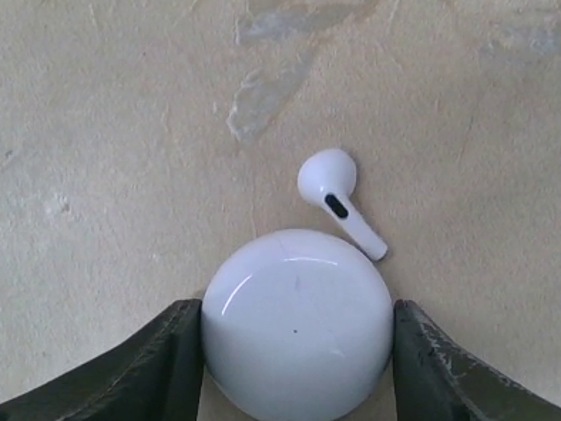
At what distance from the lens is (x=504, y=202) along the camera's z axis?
0.15m

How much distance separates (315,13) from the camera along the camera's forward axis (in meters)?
0.16

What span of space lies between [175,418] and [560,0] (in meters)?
0.15

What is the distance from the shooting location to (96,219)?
0.16 m

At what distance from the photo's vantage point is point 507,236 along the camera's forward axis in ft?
0.49

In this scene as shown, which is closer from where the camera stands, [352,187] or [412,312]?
[412,312]

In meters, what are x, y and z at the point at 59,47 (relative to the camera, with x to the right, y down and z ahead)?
(-0.064, -0.047, 0.165)

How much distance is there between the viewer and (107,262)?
159mm

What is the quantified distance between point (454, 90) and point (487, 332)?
0.226 feet

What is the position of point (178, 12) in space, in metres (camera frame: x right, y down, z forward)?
(-0.029, -0.057, 0.164)

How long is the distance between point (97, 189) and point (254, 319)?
0.205 ft

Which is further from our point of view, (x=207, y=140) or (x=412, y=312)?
(x=207, y=140)

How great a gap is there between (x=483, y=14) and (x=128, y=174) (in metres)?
0.11

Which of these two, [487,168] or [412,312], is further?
[487,168]

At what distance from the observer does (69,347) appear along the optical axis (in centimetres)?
15.7

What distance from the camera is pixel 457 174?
15.3cm

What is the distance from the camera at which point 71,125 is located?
16.3cm

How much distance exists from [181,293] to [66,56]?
76 mm

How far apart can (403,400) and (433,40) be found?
99 millimetres

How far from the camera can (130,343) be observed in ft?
0.36

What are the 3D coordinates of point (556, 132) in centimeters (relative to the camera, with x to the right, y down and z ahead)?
(7.9, -2.2, 15.2)
